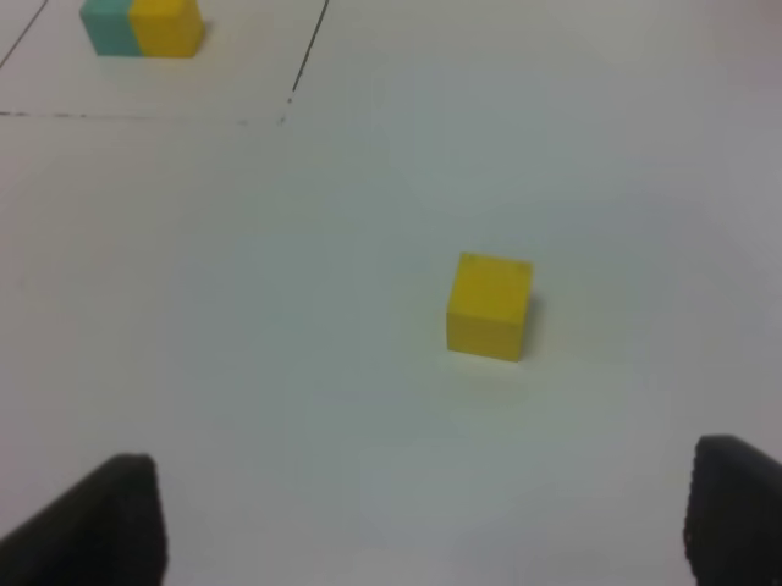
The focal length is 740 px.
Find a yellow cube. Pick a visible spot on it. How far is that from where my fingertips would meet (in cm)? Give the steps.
Where the fingertips would meet: at (408, 479), depth ≈ 12.0 cm
Yellow cube: at (489, 305), depth ≈ 38.8 cm
Forward = object depth - fingertip depth = 38.8 - 12.0 = 26.8 cm
Right of the fingertips ≈ 4.8 cm
Down from the fingertips ≈ -2.4 cm
Total distance = √(forward² + right² + down²) = √(26.8² + 4.8² + (-2.4)²) = 27.3 cm
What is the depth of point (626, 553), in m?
0.34
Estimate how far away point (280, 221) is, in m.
0.48
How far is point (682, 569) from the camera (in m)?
0.34
